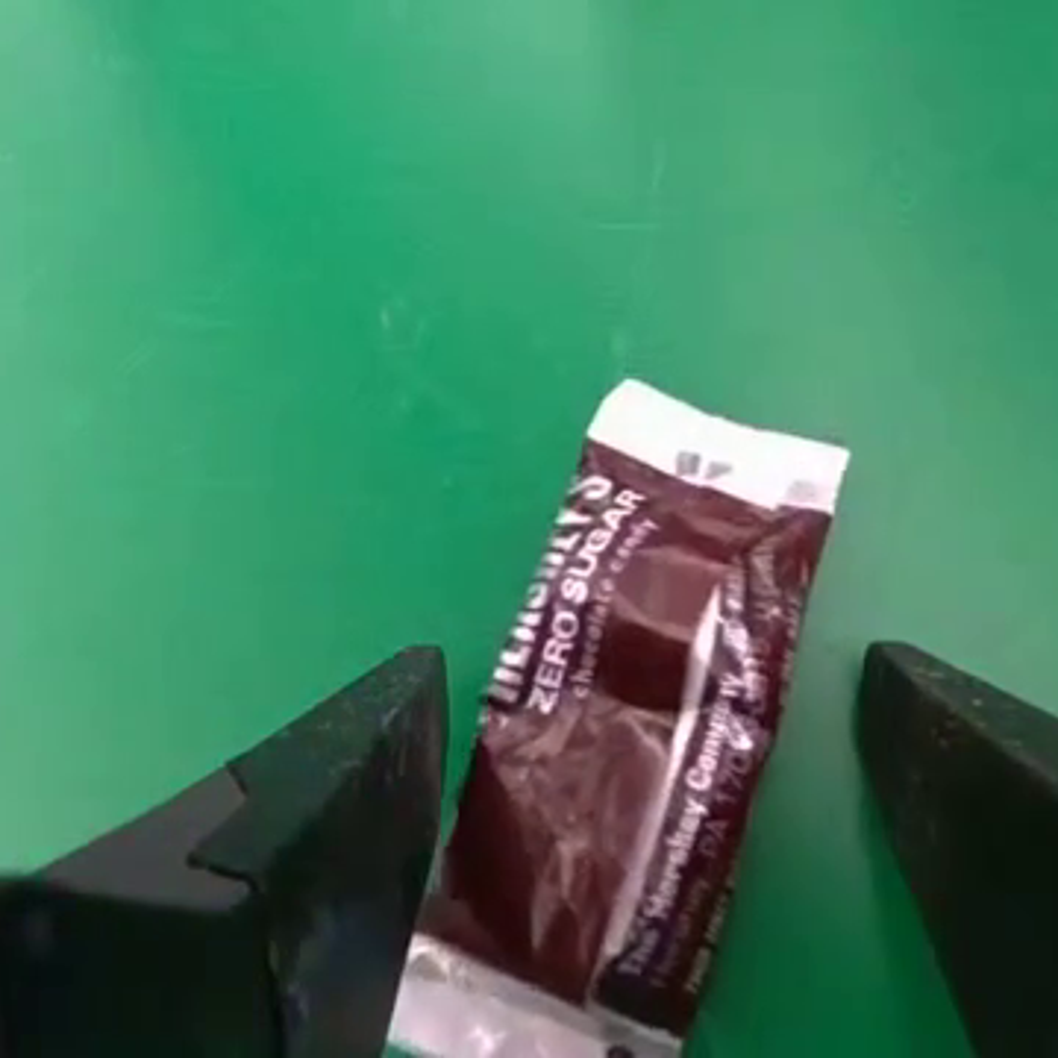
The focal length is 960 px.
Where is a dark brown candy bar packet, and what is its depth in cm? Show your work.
Position in the image: (571, 915)
Edges: (486, 705), (756, 786)
Apparent size = √((756 − 486)² + (786 − 705)²) = 282 px
True size ≈ 3.1 cm
Distance from the camera = focal length × true size ÷ apparent size = 960 × 3.1 ÷ 282 = 10.6 cm
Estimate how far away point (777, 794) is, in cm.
11.2
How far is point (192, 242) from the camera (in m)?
0.151
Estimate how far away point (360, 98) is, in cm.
15.4
